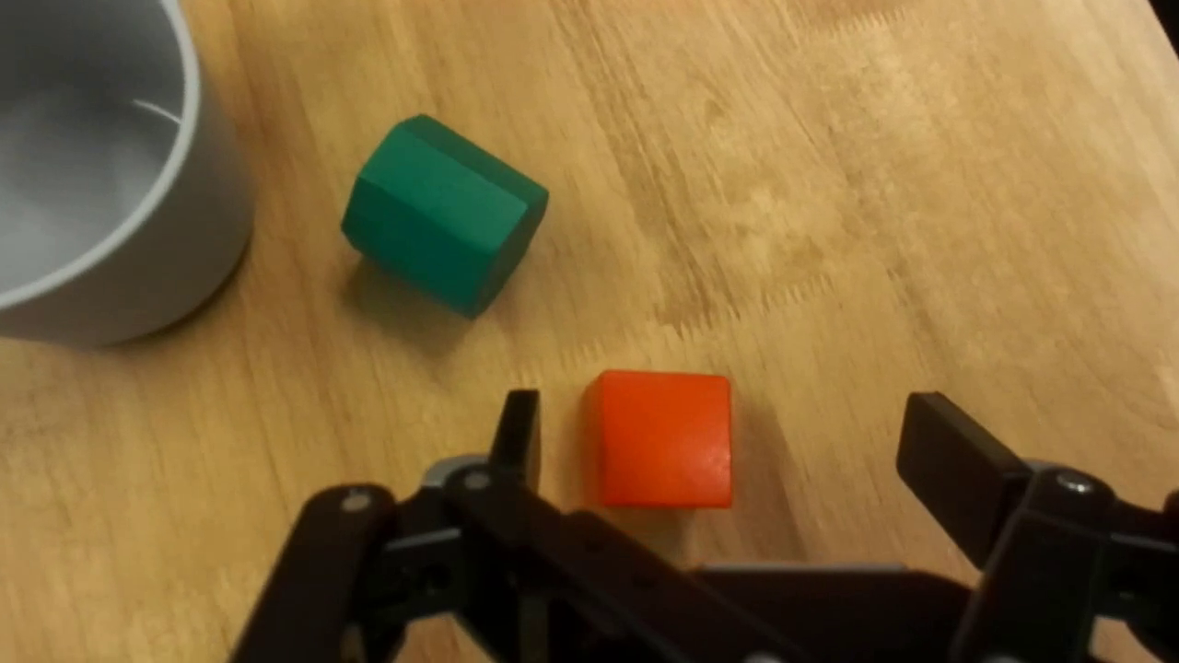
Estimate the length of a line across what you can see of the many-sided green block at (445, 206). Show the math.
Actual span: about 3.7 cm
Opposite edges: (402, 277), (481, 149)
Span in pixels = sqrt((481 - 402)^2 + (277 - 149)^2) = 150 px
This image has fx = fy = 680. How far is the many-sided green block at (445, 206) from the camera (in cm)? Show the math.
Depth = focal length * actual span / span in pixels = 680 * 3.7 / 150 = 16.8 cm
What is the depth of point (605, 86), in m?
0.212
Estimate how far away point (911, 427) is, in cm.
15.6
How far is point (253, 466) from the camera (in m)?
0.174
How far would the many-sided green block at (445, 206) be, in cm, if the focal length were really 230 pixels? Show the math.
Depth = focal length * actual span / span in pixels = 230 * 3.7 / 150 = 5.7 cm
